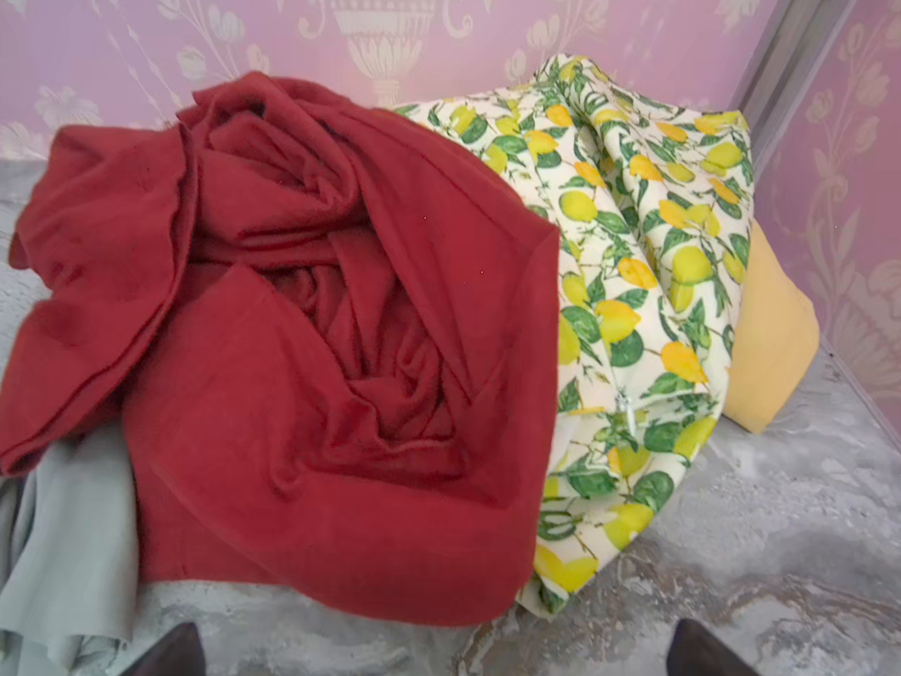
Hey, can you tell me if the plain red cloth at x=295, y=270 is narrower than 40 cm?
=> Yes
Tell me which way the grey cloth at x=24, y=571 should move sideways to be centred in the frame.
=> right
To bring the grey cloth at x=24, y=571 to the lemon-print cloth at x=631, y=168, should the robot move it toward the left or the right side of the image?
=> right
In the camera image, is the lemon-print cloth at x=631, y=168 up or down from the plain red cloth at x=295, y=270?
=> up
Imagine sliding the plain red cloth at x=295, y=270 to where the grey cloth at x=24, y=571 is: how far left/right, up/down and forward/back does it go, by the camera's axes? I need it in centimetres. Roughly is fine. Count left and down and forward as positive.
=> (9, 11, -4)
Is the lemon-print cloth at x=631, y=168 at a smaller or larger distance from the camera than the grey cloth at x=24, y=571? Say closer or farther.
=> farther
